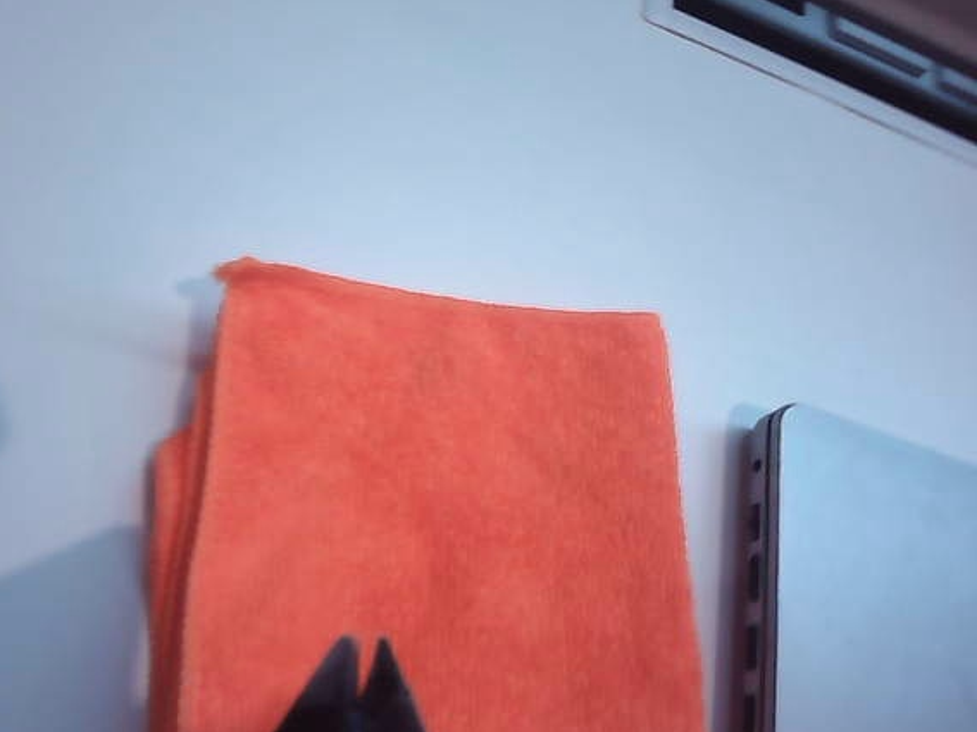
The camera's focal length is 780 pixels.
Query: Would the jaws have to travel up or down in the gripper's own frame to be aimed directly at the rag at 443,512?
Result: down
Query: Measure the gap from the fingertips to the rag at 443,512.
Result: about 5.5 in
